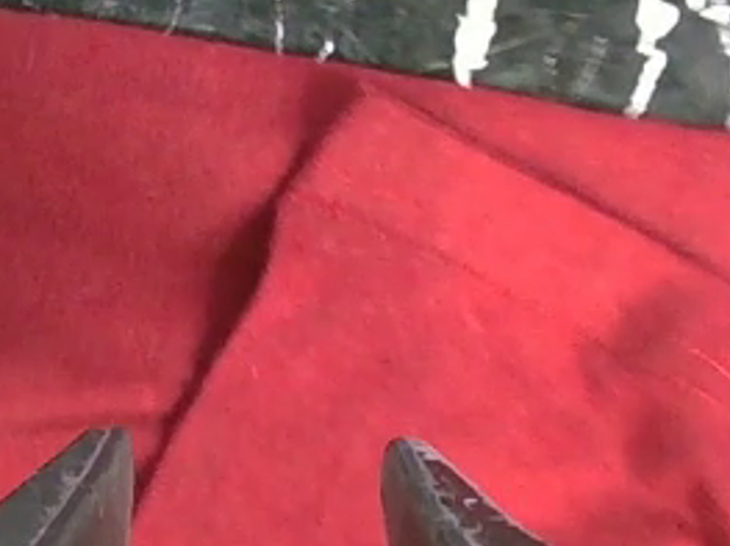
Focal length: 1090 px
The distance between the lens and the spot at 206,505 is 20.0 centimetres.
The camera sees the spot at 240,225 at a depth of 18.5 centimetres.
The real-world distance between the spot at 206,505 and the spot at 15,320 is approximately 5.2 centimetres.
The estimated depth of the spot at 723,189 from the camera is 23.0 centimetres.
